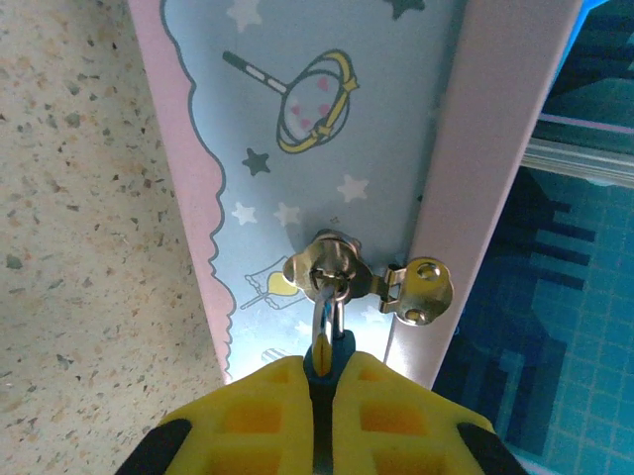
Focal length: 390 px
Let me know the depth of the surface at (112,388).

Around 12.6 cm.

how far is it the padlock located at (343,345) to the metal hasp located at (332,267)

Around 1.9 cm.

Kindly provide the distance between the surface at (115,266) and the pastel tin box located at (298,148).

Around 7.0 cm.

At what distance from the camera does the pastel tin box located at (298,148) appear?

Around 7.9 cm.

